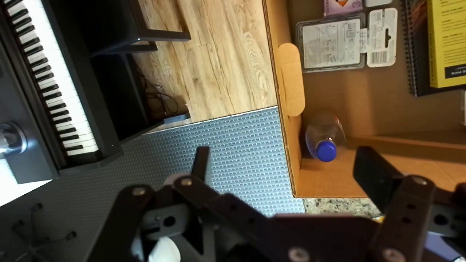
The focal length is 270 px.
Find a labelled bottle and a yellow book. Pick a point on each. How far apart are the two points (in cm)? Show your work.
Labelled bottle: at (326, 138), depth ≈ 44.6 cm
Yellow book: at (445, 41), depth ≈ 44.4 cm
Difference in the image plane ≈ 25.6 cm
Depth difference = 44.6 − 44.4 = 0.2 cm
Distance = √(difference in the image plane² + depth difference²) = √(25.6² + 0.2²) = 25.6 cm
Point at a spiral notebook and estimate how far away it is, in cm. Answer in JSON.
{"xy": [418, 46], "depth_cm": 48.2}
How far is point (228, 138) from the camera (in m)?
1.62
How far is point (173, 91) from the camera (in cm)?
163.1
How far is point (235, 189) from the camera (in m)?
1.70
